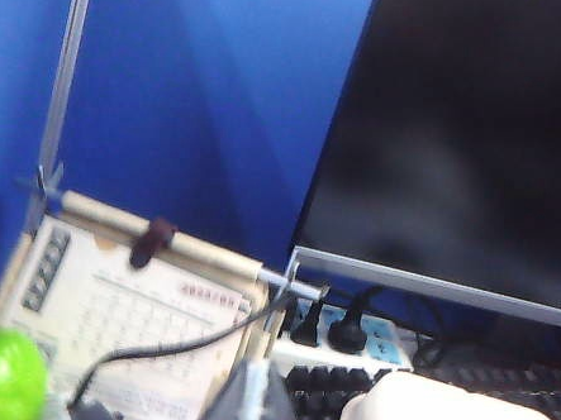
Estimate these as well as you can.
The approach-axis offset between the TCP and the calendar is 24.4 centimeters.
The lateral move that lines the hand up with the calendar is 16.2 centimeters left.
